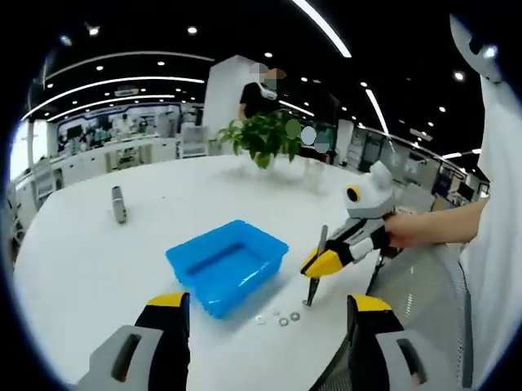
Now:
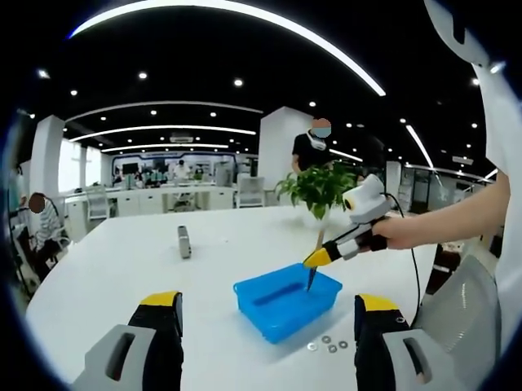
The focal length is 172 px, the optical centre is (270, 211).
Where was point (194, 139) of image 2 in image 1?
[139, 91]
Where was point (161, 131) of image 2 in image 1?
[106, 87]
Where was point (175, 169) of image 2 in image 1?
[119, 124]
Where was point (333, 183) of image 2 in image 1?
[279, 133]
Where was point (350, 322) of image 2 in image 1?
[299, 287]
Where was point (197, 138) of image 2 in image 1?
[143, 90]
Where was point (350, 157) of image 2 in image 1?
[301, 110]
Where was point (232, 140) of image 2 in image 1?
[178, 89]
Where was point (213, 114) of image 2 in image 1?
[161, 63]
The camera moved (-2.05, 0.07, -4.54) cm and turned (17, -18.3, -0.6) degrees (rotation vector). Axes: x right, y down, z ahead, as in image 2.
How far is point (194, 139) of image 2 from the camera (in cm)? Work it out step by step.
Same point in image 1: (139, 91)
Lens distortion: too large to triangulate
Estimated depth ≈ 482.1 cm
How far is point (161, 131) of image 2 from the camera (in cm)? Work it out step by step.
Same point in image 1: (106, 87)
Lens distortion: too large to triangulate
Estimated depth ≈ 423.5 cm
